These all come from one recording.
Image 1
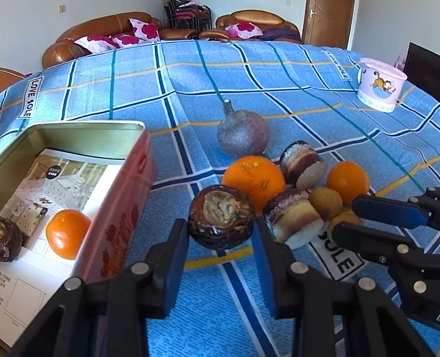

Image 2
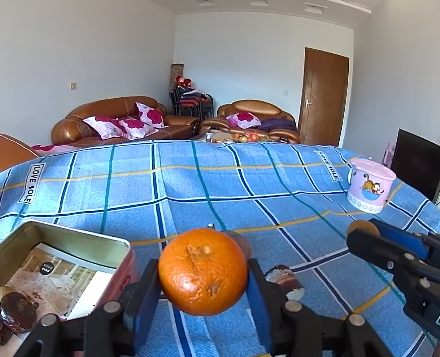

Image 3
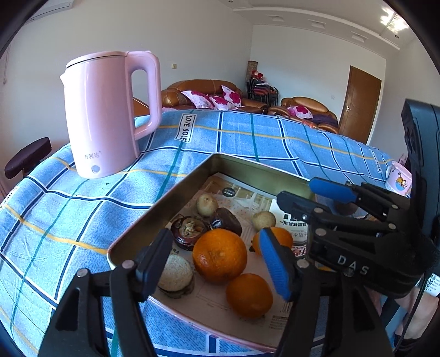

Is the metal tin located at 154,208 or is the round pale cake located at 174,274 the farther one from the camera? metal tin
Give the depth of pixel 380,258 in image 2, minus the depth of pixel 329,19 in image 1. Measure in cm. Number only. -284.7
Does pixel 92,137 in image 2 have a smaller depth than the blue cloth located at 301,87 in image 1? no
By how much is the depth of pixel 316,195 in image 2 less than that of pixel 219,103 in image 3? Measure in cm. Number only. 189.2
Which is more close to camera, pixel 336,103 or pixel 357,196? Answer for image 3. pixel 357,196
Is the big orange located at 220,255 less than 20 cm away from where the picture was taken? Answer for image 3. yes
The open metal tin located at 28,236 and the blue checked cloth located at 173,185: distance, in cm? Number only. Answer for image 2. 22.5
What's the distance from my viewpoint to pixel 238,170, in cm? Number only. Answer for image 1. 15.7
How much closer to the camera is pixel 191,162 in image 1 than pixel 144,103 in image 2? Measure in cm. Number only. 287.4
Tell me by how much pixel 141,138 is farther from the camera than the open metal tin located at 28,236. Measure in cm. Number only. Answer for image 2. 213.8
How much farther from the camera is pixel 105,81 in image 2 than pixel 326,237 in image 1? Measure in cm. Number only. 240.5
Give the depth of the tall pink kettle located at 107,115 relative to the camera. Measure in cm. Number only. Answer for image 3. 21.1
